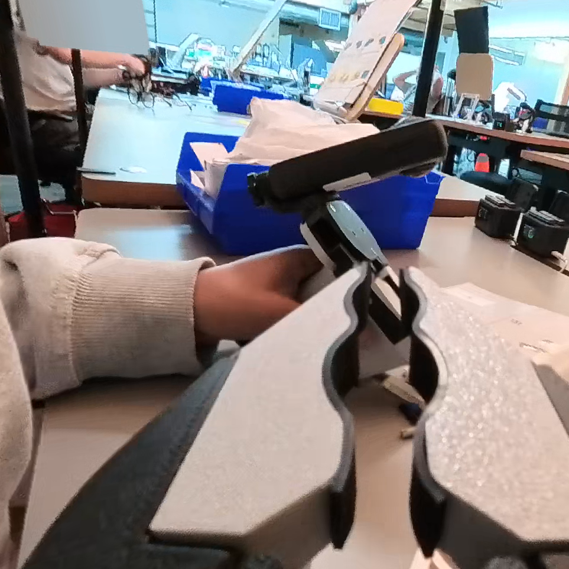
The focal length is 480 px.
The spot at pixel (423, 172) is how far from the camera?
30.5 centimetres
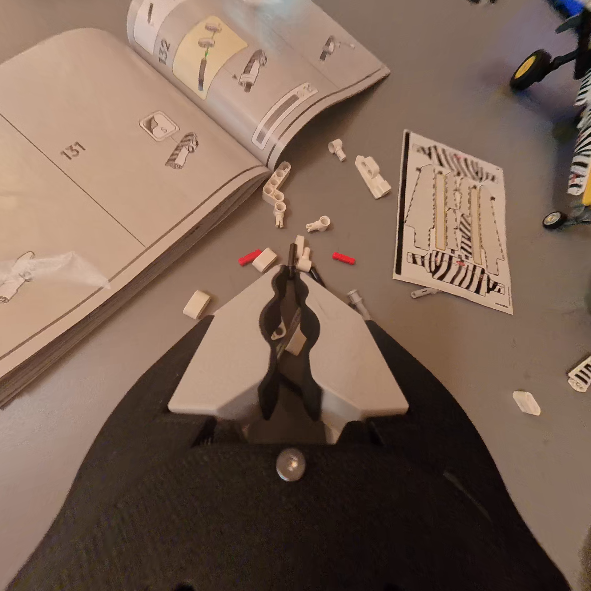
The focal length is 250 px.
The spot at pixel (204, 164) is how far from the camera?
14.2 centimetres
